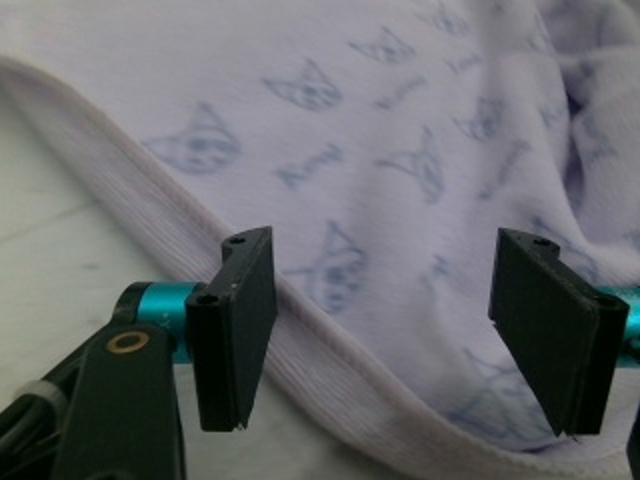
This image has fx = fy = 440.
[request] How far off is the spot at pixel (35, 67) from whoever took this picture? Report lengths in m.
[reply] 0.128 metres.
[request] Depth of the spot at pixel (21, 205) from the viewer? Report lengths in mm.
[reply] 123 millimetres.
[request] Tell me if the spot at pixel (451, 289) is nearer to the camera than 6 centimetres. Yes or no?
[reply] No.
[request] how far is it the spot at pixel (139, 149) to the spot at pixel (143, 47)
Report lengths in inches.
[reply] 2.8 inches.
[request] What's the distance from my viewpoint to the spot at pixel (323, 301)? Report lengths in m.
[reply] 0.114 metres.
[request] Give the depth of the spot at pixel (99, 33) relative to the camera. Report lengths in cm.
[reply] 16.7 centimetres.
